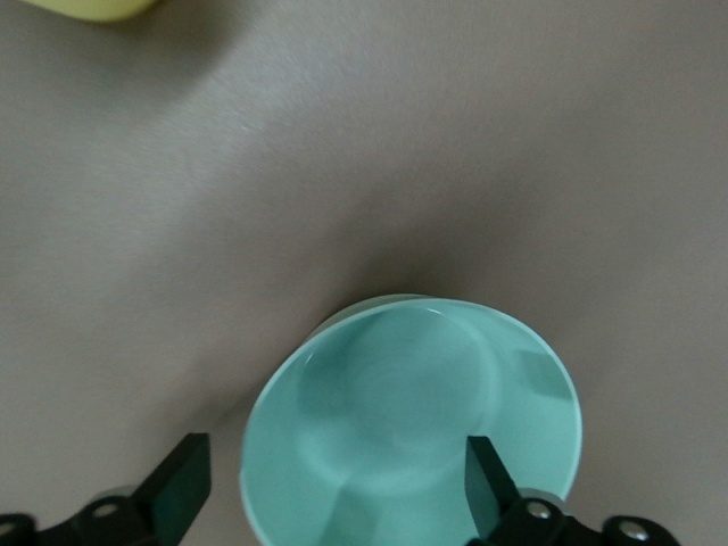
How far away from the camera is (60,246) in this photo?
6.33 inches

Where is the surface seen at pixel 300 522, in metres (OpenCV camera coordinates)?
(-0.025, 0.093, 0.167)

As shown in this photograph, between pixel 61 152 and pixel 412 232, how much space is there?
5.11 inches

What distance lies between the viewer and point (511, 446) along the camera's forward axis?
0.185 meters

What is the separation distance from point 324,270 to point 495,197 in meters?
0.075

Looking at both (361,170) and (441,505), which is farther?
(441,505)

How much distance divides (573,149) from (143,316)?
0.184 meters

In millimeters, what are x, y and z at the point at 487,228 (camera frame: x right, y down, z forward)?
(49, -21, 181)

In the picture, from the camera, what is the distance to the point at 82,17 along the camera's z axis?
0.133 m

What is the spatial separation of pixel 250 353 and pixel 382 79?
119 mm

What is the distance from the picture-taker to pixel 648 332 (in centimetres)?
20.5

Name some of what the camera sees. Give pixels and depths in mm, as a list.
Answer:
- bowl [411,398]: 194 mm

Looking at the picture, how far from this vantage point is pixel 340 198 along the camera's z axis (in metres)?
0.170

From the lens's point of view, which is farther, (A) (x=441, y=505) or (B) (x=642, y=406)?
(B) (x=642, y=406)

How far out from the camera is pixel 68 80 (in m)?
0.147

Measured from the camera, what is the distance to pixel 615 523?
9.9 cm

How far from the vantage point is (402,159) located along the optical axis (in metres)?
0.169

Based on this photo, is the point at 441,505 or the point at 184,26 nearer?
the point at 184,26
